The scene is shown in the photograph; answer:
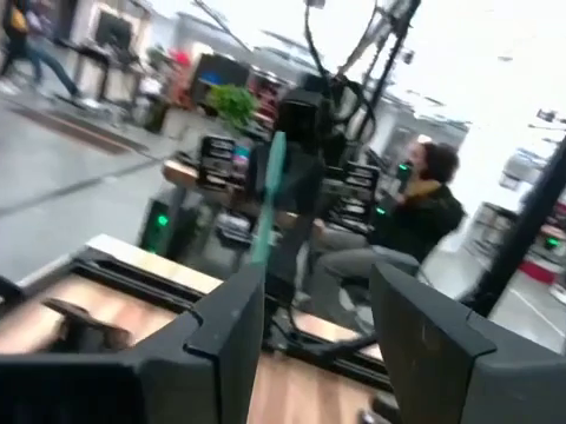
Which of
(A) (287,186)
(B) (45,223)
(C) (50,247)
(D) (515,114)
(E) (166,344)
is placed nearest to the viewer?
(E) (166,344)

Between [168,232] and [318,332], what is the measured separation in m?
1.41

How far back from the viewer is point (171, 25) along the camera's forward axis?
486.6cm

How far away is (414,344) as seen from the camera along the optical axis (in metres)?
0.08

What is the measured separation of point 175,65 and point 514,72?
4.28 m

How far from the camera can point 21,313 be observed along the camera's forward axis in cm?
57.5

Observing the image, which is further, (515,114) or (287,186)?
(515,114)

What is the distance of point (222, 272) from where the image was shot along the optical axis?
8.338 feet

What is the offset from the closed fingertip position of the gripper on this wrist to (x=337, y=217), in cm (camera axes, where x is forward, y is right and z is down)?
(27.8, 4.4, -1.5)

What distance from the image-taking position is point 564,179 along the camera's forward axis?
60.1 cm

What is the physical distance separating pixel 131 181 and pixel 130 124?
181.4 cm

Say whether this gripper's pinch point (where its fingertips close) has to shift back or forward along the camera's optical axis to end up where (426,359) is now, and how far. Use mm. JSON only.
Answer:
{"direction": "back", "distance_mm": 37}

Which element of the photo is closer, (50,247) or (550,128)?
(50,247)

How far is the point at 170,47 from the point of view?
4.94 metres

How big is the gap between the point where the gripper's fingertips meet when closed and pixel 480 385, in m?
0.06

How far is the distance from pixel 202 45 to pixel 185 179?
380.4 cm

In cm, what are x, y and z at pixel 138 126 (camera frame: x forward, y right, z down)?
(529.4, -199.2, -118.0)

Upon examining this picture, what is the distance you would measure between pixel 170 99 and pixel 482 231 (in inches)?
183.51

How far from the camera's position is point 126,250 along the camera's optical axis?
84.2 cm

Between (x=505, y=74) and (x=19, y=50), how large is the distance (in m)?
5.78

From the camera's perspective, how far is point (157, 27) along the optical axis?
4.88 metres

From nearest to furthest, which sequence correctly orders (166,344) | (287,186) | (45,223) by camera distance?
(166,344) < (287,186) < (45,223)

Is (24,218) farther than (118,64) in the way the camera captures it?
No

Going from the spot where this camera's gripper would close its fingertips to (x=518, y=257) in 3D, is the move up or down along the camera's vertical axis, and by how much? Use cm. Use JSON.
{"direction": "down", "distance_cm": 5.7}

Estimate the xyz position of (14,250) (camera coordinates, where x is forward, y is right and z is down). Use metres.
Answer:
(2.147, -1.507, 0.215)

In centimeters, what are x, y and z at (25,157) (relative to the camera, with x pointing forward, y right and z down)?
(340.5, -229.1, -48.8)

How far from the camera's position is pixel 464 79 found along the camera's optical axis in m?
4.76
